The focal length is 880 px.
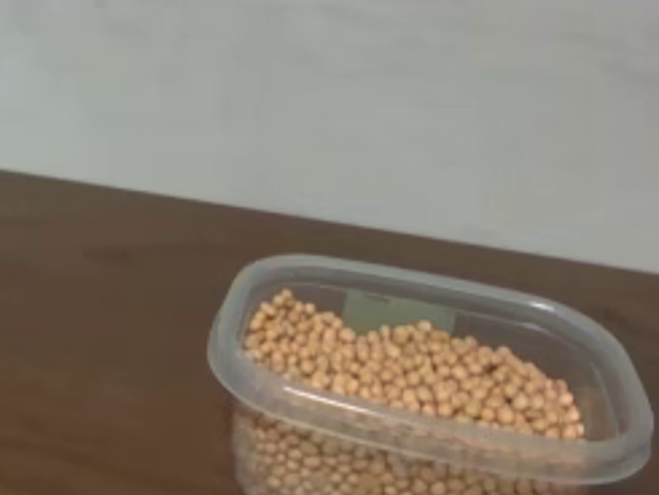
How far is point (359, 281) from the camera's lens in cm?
40.4

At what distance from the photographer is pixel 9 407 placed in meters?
0.376

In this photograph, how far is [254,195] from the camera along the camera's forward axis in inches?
24.58

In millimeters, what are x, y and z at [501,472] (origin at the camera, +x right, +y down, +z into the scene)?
(55, 75, 306)

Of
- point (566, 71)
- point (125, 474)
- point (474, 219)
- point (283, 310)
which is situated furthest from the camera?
point (474, 219)

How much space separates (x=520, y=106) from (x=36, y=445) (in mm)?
383

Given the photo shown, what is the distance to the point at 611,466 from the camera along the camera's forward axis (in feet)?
1.022

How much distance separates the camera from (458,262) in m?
0.611

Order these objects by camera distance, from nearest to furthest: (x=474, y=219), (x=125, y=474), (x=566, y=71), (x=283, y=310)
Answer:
1. (x=125, y=474)
2. (x=283, y=310)
3. (x=566, y=71)
4. (x=474, y=219)

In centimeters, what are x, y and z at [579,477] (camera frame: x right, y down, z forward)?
(8.0, 7.6, 30.8)

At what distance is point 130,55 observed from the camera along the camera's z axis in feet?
1.911

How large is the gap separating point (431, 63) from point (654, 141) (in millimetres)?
147

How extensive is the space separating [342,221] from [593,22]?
7.52 inches

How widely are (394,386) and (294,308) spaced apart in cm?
5.6

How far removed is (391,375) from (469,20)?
289 mm

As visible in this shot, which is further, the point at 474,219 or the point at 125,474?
the point at 474,219

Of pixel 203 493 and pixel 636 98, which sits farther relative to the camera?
pixel 636 98

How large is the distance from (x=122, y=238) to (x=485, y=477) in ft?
1.009

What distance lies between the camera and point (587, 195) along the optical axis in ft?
2.054

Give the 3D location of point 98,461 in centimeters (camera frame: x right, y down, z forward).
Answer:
(-9.8, 9.1, 35.8)

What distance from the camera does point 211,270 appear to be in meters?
0.535

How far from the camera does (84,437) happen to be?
37.0cm
